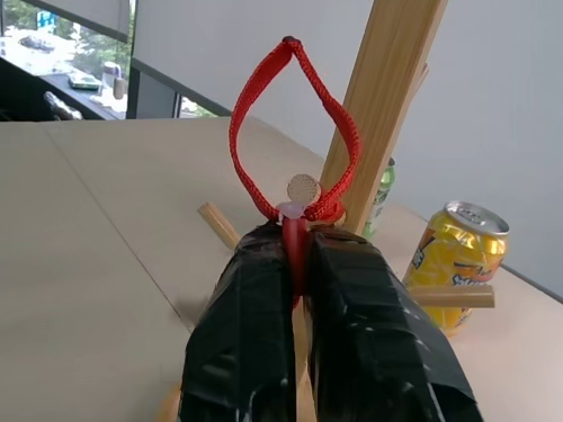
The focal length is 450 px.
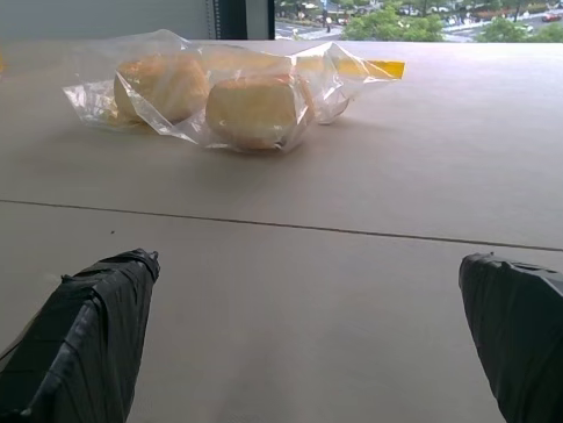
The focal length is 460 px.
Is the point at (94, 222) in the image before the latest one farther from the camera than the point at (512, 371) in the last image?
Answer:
yep
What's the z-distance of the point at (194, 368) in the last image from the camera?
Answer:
0.145 metres
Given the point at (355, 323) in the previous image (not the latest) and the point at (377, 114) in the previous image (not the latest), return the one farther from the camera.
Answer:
the point at (377, 114) in the previous image (not the latest)
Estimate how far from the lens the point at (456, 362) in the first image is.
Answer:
0.064 metres
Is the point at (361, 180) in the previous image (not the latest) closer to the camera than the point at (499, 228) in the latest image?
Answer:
yep
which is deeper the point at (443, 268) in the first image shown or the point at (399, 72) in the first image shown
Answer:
the point at (443, 268) in the first image shown
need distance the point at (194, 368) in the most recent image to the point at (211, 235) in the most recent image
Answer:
0.079 metres
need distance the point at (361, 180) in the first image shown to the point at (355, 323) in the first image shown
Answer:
0.111 metres
